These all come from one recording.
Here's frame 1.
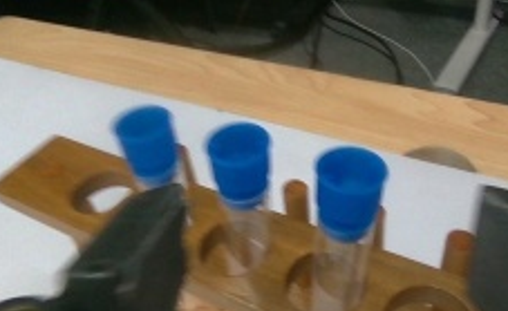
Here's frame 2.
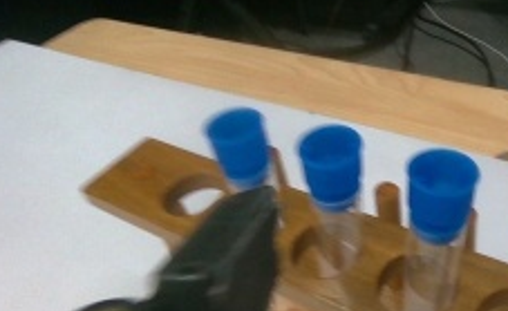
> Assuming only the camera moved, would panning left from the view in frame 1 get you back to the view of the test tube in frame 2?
Yes
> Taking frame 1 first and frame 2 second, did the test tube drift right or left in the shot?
Right
